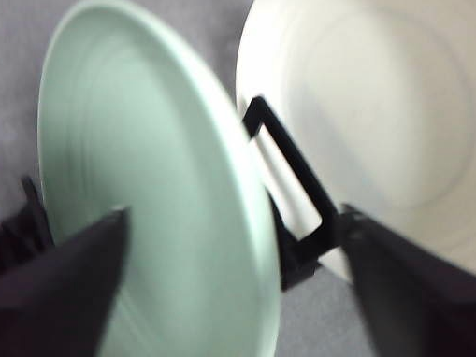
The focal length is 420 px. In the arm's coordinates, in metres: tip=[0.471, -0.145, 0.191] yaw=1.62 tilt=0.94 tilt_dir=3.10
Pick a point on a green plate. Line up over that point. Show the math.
Green plate: at (140, 132)
Going straight down, the gripper lands at: (227, 240)
Gap right in the image: about -0.039 m
Gap up in the image: about 0.066 m
Image right, in the arm's axes = (cos(yaw), sin(yaw)) = (cos(1.62), sin(1.62)) = (-0.049, 0.999)
Image up, in the arm's axes = (-sin(yaw), cos(yaw)) = (-0.999, -0.049)
Move = gap right * image right + gap up * image up = -0.039 * (-0.049, 0.999) + 0.066 * (-0.999, -0.049) = (-0.064, -0.042) m
Goal = tip + move = (0.471, -0.145) + (-0.064, -0.042) = (0.407, -0.187) m
Distance to move = sqrt((-0.064)^2 + (-0.042)^2) = 0.077 m
Lined up before moving (within 0.02 m)? 0.077 >= 0.02, so no
